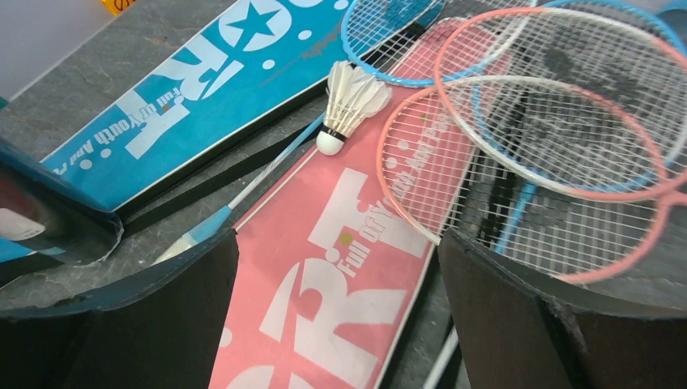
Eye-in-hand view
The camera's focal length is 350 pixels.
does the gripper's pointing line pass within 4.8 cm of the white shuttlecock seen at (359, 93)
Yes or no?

no

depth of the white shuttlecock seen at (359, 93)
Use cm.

32.6

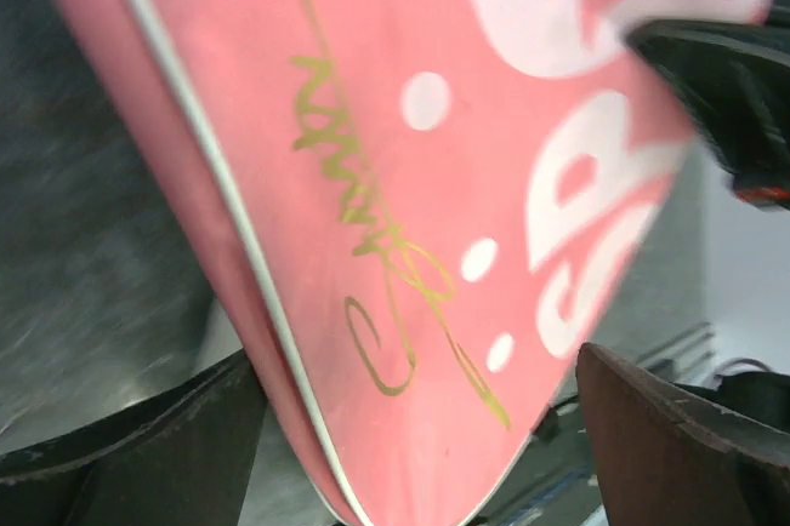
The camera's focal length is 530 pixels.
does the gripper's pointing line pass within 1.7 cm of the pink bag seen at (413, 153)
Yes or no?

no

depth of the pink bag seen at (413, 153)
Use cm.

16.5

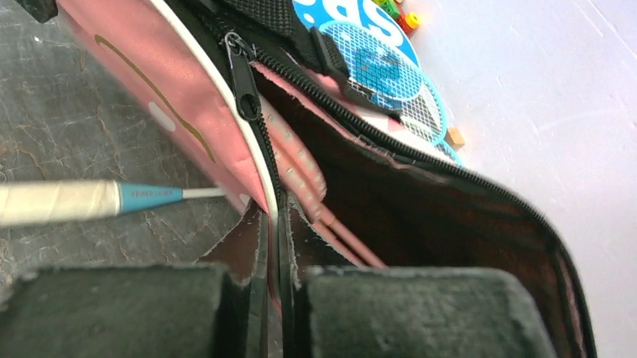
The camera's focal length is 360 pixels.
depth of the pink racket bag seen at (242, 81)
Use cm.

12.2

